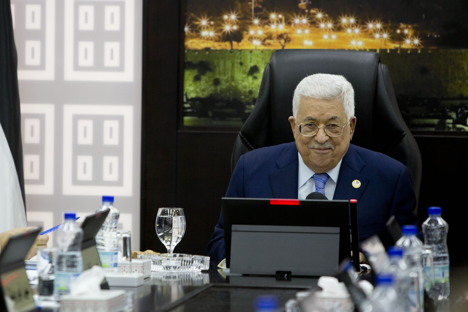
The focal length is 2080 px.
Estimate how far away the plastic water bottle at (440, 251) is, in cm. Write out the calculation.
Endpoints: (434, 206), (437, 300)
Physical size ≈ 20.5 cm
Size in pixels = sqrt((437 - 434)^2 + (300 - 206)^2) = 94 px
Depth = focal length * physical size / size in pixels = 2080 * 20.5 / 94 = 453.6 cm
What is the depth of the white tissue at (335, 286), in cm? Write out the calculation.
Endpoints: (318, 285), (346, 288)
Physical size ≈ 5.9 cm
Size in pixels = sqrt((346 - 318)^2 + (288 - 285)^2) = 28 px
Depth = focal length * physical size / size in pixels = 2080 * 5.9 / 28 = 438.3 cm
